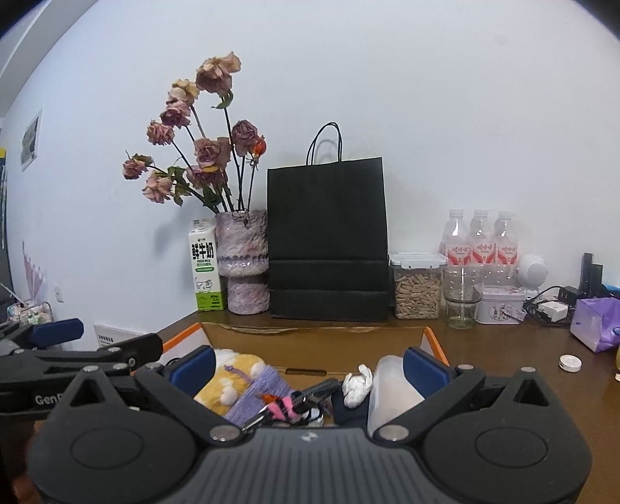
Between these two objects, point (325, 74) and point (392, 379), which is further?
point (325, 74)

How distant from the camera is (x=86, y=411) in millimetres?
49

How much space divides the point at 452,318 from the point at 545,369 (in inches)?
8.87

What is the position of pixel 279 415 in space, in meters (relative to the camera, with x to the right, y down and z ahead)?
(-0.026, 0.111, 0.216)

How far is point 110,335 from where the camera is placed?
1.008 meters

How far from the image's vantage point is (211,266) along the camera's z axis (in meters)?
0.678

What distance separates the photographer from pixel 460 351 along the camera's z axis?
1.337ft

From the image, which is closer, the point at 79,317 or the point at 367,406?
the point at 367,406

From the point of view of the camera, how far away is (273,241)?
0.604 metres

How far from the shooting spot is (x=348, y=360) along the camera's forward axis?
0.373 metres

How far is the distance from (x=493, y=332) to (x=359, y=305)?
27.3cm

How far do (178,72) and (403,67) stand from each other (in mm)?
683

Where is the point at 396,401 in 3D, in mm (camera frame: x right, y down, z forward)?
(68, 97, 209)

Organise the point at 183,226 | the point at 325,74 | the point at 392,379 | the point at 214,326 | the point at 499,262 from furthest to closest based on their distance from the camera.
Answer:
the point at 183,226, the point at 325,74, the point at 499,262, the point at 214,326, the point at 392,379

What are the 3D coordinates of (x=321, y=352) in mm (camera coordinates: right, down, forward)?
(14, 98, 379)

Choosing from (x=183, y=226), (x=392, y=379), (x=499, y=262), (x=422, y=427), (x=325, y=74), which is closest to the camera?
(x=422, y=427)

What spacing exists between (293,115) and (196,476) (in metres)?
0.736

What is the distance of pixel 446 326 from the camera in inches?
20.05

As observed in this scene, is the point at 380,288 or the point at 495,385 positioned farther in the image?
the point at 380,288

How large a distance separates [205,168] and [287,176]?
17.0 centimetres

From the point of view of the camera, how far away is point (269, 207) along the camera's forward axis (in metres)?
0.595

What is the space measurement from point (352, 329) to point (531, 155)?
0.612 m

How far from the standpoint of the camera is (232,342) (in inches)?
15.95
